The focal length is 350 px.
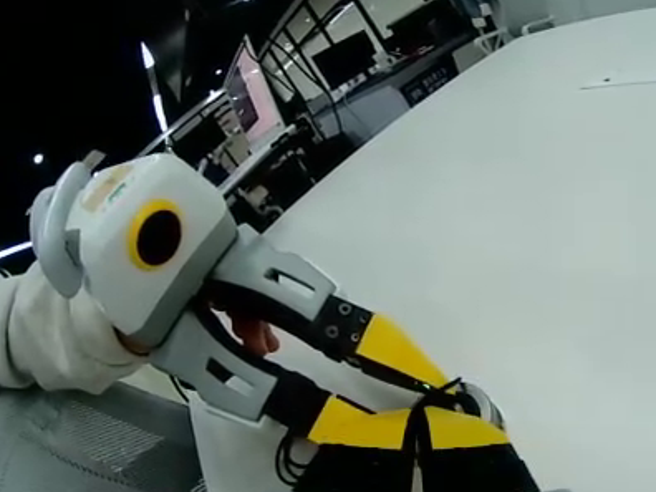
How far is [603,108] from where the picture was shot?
254mm

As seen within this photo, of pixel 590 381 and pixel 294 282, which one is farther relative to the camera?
pixel 294 282

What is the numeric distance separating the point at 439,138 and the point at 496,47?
2202 mm

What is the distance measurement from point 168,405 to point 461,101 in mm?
642

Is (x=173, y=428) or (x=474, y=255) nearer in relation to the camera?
(x=474, y=255)

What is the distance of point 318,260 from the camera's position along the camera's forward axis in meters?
0.389

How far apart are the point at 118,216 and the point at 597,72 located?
53.2cm

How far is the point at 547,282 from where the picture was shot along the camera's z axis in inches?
6.54

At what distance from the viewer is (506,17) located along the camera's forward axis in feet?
5.784

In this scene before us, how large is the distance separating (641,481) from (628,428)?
0.024 meters

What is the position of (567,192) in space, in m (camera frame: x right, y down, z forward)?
(0.169, -0.039, 0.207)

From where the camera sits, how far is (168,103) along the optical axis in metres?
4.666

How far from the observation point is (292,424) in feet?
0.423

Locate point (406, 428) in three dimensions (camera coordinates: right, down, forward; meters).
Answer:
(0.020, 0.051, 0.086)

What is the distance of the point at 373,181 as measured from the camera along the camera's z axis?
1.597ft

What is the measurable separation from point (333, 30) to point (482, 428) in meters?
5.201

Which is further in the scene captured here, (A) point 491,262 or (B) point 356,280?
(B) point 356,280

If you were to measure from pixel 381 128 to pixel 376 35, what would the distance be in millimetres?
2347

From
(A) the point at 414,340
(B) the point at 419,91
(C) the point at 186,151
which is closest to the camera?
(A) the point at 414,340

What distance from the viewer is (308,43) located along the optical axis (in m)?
4.761

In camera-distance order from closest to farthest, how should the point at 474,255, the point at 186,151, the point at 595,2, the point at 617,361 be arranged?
1. the point at 617,361
2. the point at 474,255
3. the point at 595,2
4. the point at 186,151

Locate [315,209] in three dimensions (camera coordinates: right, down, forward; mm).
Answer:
(-20, -58, 558)

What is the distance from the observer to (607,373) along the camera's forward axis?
0.105 metres
